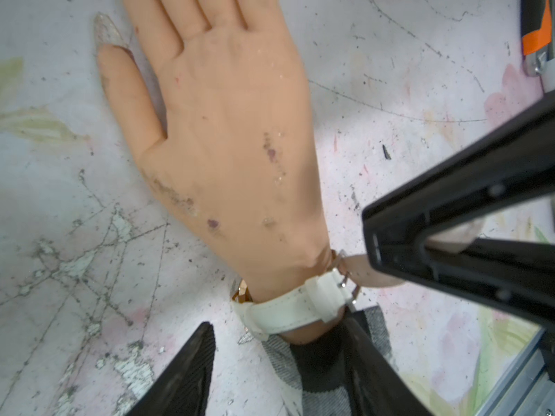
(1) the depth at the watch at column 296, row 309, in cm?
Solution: approx. 9.9 centimeters
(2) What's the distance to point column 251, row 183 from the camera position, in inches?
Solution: approx. 3.7 inches
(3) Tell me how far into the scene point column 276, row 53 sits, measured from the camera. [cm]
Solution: approx. 9.2 centimeters
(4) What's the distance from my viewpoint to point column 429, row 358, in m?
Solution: approx. 0.196 meters
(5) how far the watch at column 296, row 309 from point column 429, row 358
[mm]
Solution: approx. 172 millimeters
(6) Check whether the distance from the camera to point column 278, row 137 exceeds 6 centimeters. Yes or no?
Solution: yes
